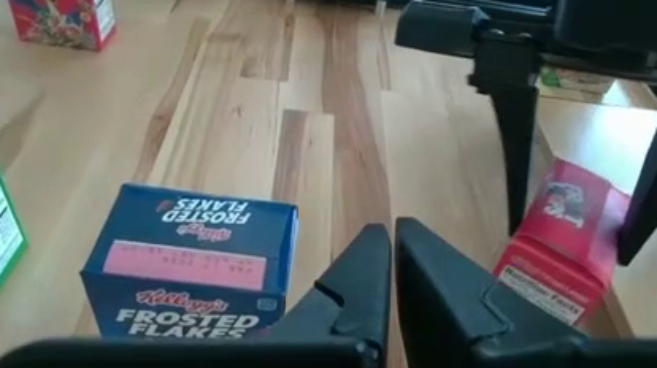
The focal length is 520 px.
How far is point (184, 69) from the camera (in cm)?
47.0
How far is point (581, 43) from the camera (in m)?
0.164
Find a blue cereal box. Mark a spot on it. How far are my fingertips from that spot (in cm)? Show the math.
Where the fingertips would meet: pixel (395, 237), depth ≈ 10.9 cm
Blue cereal box: pixel (186, 273), depth ≈ 17.8 cm
Ahead = object depth − fingertip depth = 17.8 − 10.9 = 6.9 cm
Right of the fingertips ≈ -6.6 cm
Down from the fingertips ≈ 2.4 cm
Total distance = √(ahead² + right² + down²) = √(6.9² + (-6.6)² + 2.4²) = 9.8 cm
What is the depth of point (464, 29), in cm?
22.0
